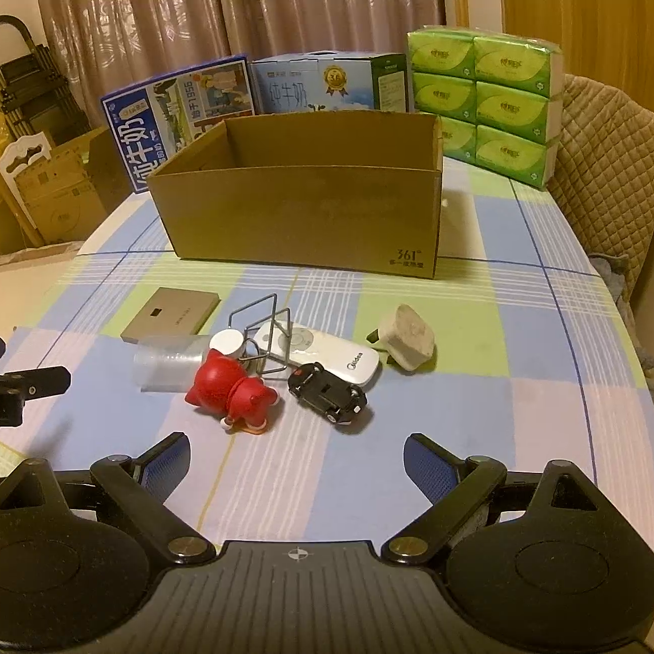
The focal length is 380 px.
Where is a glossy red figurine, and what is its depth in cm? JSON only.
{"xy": [224, 389], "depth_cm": 28.7}
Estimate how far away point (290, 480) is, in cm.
26.3
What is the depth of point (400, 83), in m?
0.518
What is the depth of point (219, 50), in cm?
121.5
